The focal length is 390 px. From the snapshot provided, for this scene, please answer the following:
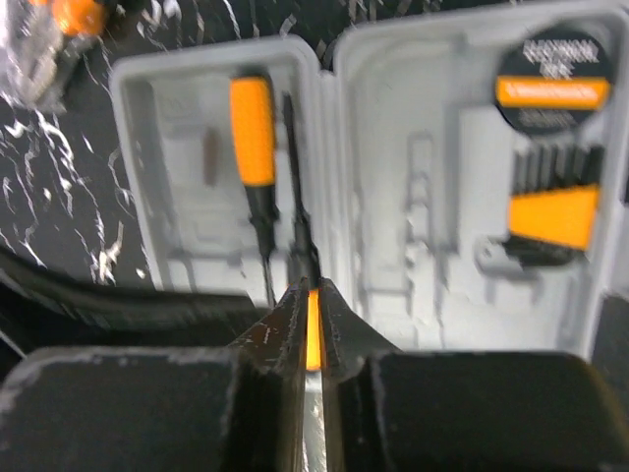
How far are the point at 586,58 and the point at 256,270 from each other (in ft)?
0.615

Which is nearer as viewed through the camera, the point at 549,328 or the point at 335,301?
the point at 335,301

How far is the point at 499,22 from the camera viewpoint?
158 millimetres

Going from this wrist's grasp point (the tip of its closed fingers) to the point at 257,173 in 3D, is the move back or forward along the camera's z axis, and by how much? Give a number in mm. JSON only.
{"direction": "forward", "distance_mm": 54}

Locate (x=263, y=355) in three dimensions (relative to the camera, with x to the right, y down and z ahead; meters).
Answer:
(-0.011, 0.023, 0.077)

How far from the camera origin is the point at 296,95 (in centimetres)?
19.7

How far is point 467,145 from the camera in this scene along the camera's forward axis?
0.177 metres

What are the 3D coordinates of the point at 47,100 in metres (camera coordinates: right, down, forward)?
(-0.175, -0.090, 0.246)

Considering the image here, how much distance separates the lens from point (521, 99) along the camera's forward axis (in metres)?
0.165

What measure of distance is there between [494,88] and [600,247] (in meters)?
0.086

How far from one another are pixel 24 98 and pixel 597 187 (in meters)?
0.326

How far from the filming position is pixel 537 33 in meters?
0.156

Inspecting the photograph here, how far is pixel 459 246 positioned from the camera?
19.6 cm

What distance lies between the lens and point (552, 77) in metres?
0.159

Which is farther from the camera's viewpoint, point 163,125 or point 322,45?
point 163,125

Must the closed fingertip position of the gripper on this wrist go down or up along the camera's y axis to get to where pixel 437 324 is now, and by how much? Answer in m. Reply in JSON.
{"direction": "down", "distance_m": 0.030}

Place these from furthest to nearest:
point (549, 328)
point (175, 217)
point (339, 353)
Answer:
point (175, 217), point (549, 328), point (339, 353)

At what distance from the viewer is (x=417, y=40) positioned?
0.583 feet

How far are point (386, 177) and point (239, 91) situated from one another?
8.7 centimetres

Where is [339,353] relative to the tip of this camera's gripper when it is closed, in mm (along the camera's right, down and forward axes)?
(6, 4, -69)

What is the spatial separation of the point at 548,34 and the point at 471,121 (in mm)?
43

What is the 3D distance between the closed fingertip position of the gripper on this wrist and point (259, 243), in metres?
0.082

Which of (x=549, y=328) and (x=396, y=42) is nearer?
(x=396, y=42)

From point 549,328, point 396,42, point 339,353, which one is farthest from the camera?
point 549,328

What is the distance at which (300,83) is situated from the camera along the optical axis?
19.2 centimetres

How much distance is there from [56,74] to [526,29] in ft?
0.842

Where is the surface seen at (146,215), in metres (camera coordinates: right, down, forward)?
(-0.107, -0.015, 0.238)
